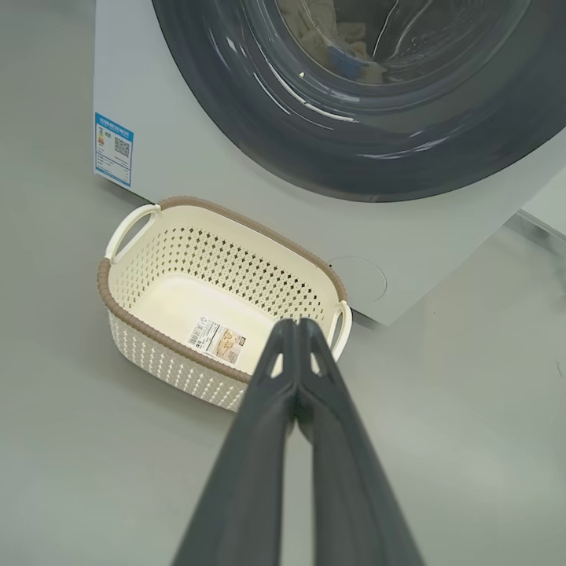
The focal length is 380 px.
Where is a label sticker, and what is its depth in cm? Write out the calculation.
Position in the image: (218, 340)
Opposite edges: (193, 330), (240, 351)
Apparent span = √((240 - 193)² + (351 - 330)²) = 51 px
Actual span ≈ 7.7 cm
Distance from the camera = focal length × actual span / apparent span = 380 × 7.7 / 51 = 57.4 cm
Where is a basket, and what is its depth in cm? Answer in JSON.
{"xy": [207, 276], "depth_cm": 62.6}
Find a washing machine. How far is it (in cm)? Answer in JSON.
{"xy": [372, 120], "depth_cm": 43.9}
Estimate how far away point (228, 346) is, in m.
0.577
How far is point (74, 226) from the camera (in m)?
0.621
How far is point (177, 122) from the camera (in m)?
0.549
